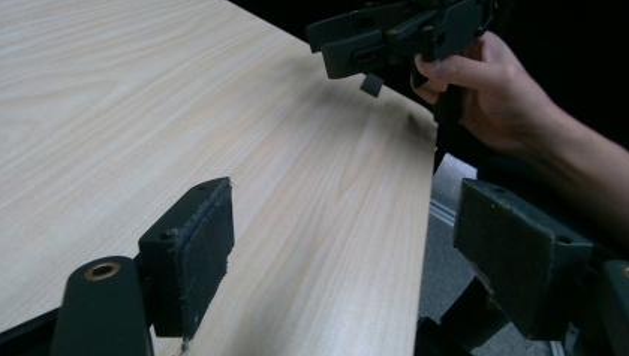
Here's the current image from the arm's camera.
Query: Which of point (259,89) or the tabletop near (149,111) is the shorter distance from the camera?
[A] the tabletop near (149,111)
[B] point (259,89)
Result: [A] the tabletop near (149,111)
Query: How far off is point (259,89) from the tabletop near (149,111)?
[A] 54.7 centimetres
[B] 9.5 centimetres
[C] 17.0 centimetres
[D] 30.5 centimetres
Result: [B] 9.5 centimetres
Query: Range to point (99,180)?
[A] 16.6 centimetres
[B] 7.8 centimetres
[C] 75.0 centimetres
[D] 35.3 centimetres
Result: [A] 16.6 centimetres
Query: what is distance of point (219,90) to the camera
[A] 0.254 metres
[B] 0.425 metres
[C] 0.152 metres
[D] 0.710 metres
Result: [A] 0.254 metres
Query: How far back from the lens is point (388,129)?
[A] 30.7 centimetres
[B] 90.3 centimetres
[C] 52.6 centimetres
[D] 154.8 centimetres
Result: [A] 30.7 centimetres
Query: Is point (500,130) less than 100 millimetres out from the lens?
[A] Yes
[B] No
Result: [B] No
